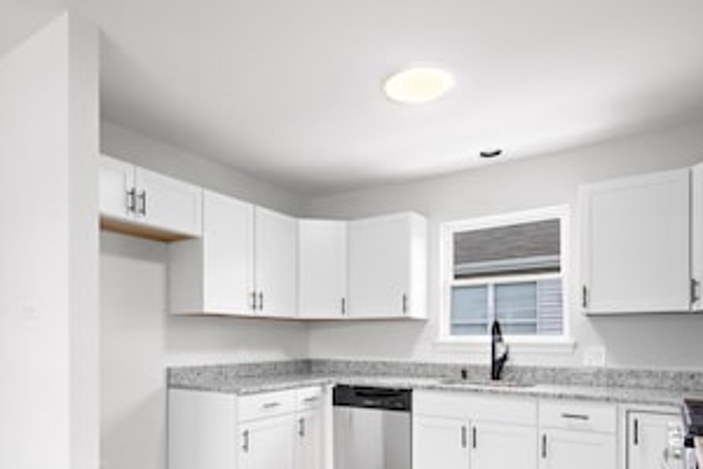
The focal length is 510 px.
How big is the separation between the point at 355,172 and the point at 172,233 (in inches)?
60.8

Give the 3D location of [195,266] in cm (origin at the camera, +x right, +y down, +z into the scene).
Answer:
(-101, 23, 325)

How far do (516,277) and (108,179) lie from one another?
2.73 metres

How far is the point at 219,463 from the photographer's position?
2850 millimetres

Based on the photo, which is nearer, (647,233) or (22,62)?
(22,62)

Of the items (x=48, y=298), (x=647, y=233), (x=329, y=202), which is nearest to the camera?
(x=48, y=298)

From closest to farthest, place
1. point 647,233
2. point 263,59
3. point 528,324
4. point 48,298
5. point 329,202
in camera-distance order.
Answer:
1. point 48,298
2. point 263,59
3. point 647,233
4. point 528,324
5. point 329,202

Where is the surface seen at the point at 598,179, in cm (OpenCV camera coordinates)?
(160, -31, 354)

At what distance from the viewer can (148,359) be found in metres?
3.13

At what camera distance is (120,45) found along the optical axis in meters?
2.42

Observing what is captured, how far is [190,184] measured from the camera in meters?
3.43

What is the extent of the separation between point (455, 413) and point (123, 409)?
206 centimetres

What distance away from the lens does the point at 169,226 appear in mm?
3030

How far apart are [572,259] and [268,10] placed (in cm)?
249

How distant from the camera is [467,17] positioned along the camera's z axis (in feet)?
7.47

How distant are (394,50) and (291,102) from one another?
709 millimetres

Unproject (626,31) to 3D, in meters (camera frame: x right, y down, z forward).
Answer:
(1.14, -0.80, 2.39)

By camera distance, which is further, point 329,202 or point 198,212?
point 329,202

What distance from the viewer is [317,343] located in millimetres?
4473

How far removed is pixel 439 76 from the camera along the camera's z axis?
266cm

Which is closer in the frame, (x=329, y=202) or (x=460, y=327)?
(x=460, y=327)

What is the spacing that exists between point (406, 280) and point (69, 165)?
2447 mm

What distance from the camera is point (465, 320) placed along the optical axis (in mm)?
3917
